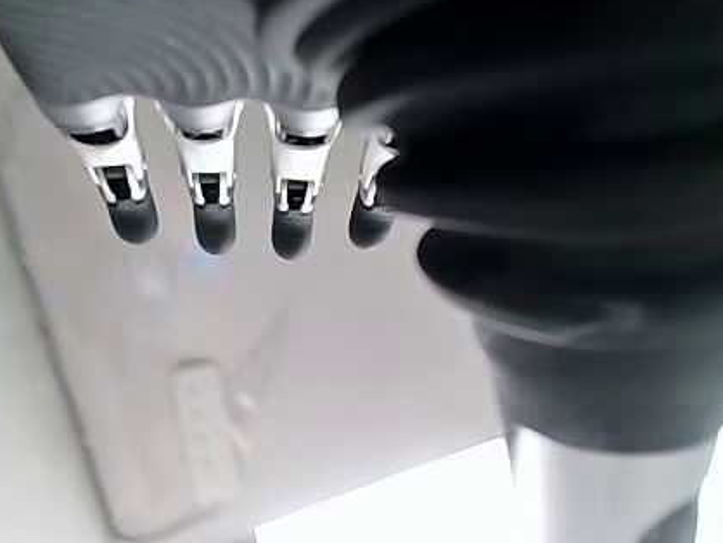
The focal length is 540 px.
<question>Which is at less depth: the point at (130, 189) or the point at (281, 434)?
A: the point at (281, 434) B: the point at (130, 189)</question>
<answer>B</answer>
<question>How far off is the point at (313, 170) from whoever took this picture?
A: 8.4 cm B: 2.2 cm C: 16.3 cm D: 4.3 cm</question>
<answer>C</answer>
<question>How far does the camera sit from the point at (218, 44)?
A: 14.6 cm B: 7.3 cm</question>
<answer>B</answer>
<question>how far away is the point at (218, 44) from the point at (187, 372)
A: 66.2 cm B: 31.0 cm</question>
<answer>A</answer>
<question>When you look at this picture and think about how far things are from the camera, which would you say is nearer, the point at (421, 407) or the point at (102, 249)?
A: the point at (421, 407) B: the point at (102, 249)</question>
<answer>B</answer>
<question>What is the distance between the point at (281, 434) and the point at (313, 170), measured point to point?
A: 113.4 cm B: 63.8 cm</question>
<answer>B</answer>
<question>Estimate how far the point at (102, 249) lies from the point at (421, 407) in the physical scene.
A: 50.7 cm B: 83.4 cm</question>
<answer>A</answer>
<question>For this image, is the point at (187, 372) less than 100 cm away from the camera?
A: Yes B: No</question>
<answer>A</answer>
